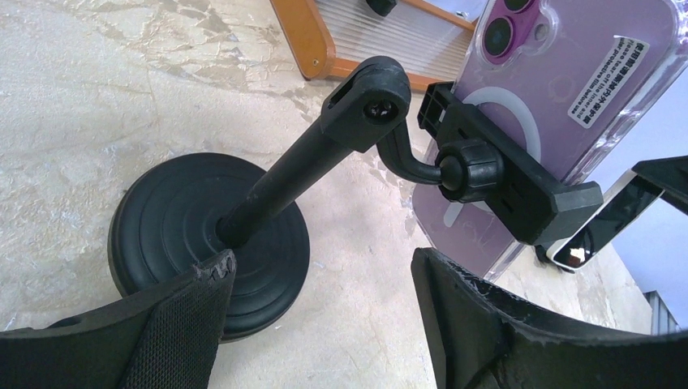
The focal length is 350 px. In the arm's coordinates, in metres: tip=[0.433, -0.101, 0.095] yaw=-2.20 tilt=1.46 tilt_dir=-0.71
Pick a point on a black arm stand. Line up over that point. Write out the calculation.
Black arm stand: pixel (212, 231)
Spot straight below the gripper: (263, 299)
Gap right in the picture: about -0.036 m
Gap up in the picture: about 0.028 m
Picture right, in the arm's axes = (cos(yaw), sin(yaw)) = (cos(-2.20), sin(-2.20)) = (-0.589, -0.808)
Picture up, in the arm's axes = (-sin(yaw), cos(yaw)) = (0.808, -0.589)
Move = gap right * picture right + gap up * picture up = -0.036 * (-0.589, -0.808) + 0.028 * (0.808, -0.589) = (0.044, 0.013) m
New position = tip + move = (0.433, -0.101) + (0.044, 0.013) = (0.477, -0.088) m
Length of the move = sqrt(0.044^2 + 0.013^2) = 0.046 m
Already lined up (within 0.02 m)? 0.046 >= 0.02, so no
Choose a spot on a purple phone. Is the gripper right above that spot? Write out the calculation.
Purple phone: pixel (568, 81)
Spot straight below the gripper: (263, 299)
Gap right in the picture: about 0.032 m
Gap up in the picture: about 0.036 m
Picture right, in the arm's axes = (cos(yaw), sin(yaw)) = (cos(-2.20), sin(-2.20)) = (-0.589, -0.808)
Picture up, in the arm's axes = (-sin(yaw), cos(yaw)) = (0.808, -0.589)
Move = gap right * picture right + gap up * picture up = 0.032 * (-0.589, -0.808) + 0.036 * (0.808, -0.589) = (0.010, -0.047) m
New position = tip + move = (0.433, -0.101) + (0.010, -0.047) = (0.443, -0.148) m
Length of the move = sqrt(0.010^2 + (-0.047)^2) = 0.048 m
Lined up (within 0.02 m)? 0.048 >= 0.02, so no
